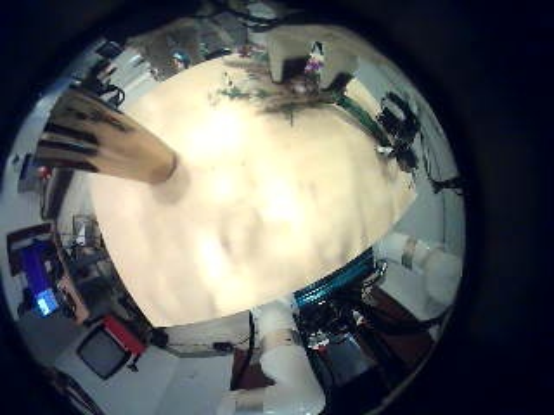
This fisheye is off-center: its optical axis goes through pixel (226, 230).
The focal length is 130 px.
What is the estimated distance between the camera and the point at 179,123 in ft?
0.844

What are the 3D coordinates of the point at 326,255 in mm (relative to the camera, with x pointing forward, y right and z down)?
(264, 240, 60)

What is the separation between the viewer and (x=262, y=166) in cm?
25.4

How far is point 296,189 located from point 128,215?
430 millimetres

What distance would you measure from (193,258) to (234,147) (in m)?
0.271

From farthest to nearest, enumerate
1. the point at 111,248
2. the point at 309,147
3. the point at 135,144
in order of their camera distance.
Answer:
the point at 111,248 → the point at 309,147 → the point at 135,144

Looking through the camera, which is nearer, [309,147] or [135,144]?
[135,144]

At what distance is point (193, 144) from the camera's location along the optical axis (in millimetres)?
262

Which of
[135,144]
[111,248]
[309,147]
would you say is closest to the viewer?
[135,144]

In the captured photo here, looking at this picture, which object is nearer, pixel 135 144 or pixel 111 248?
pixel 135 144

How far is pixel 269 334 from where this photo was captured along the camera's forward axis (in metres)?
0.225

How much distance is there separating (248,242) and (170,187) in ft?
0.724

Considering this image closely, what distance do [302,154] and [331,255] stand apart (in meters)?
0.248

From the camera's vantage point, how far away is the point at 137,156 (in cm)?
15.0

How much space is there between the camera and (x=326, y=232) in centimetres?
25.7

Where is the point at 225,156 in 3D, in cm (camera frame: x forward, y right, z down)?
(25.9, -0.2, -16.1)

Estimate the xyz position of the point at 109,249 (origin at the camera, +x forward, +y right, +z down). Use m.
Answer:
(0.338, -0.392, 0.066)

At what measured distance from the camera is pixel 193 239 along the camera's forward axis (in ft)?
0.968

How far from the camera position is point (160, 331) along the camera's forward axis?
50.68 inches

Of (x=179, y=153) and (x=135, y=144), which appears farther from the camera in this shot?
(x=179, y=153)

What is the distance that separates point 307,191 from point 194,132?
0.958 ft

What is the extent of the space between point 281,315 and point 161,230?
1.196 ft

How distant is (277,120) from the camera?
0.232 m
